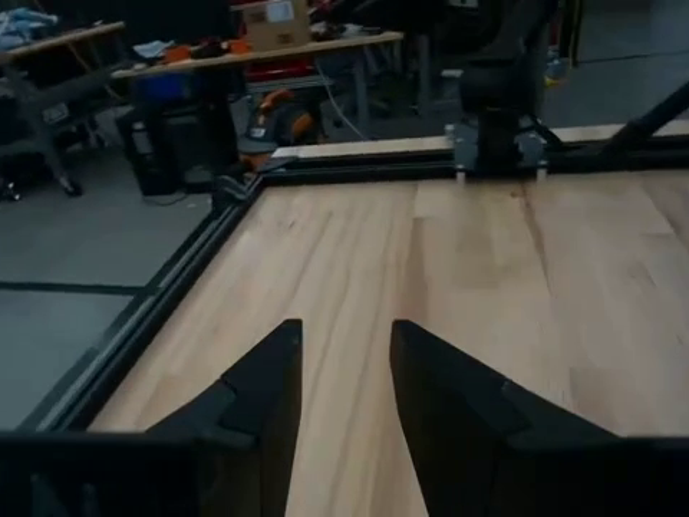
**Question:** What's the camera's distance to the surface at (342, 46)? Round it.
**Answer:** 253 cm

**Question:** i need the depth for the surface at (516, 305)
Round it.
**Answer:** 45 cm

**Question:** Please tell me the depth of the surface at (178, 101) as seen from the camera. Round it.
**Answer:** 295 cm

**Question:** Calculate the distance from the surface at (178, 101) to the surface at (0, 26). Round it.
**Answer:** 128 cm

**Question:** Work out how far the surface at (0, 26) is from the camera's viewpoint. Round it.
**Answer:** 287 cm

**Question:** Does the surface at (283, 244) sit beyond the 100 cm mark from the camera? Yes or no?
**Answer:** no

